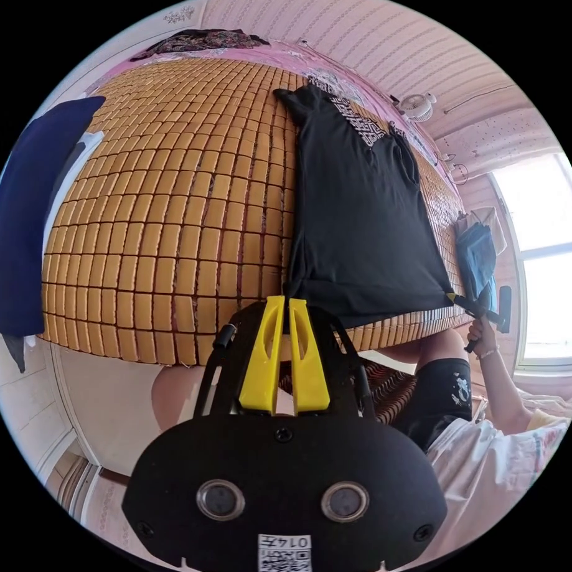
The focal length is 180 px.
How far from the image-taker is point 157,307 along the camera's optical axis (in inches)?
6.33

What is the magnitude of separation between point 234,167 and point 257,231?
0.104 metres

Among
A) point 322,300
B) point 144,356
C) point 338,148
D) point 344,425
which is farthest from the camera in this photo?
point 338,148

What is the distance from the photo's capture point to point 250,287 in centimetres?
20.1

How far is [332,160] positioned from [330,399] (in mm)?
367

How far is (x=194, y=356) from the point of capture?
174 millimetres

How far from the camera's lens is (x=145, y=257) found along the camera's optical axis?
0.160 meters

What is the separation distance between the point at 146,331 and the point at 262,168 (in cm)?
25.9

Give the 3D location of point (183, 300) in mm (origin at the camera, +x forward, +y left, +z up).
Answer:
(172, 111, -14)

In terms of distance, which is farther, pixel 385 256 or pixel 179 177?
pixel 385 256

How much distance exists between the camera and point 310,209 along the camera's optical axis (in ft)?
0.804

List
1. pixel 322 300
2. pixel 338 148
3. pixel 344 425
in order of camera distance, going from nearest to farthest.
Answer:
1. pixel 344 425
2. pixel 322 300
3. pixel 338 148

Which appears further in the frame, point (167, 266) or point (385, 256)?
point (385, 256)

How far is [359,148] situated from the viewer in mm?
322

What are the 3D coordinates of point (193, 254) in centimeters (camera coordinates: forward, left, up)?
(18.1, 10.3, 3.6)

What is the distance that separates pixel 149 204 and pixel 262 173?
156 millimetres

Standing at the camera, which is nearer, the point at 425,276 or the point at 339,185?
the point at 339,185

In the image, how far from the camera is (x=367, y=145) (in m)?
0.339

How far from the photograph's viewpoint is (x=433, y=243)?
1.327 ft

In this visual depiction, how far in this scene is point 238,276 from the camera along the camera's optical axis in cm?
19.8

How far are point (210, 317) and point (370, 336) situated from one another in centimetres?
24.5

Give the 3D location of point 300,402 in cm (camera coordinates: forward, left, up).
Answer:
(5.8, -0.5, -4.4)

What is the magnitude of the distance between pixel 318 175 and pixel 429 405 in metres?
0.543
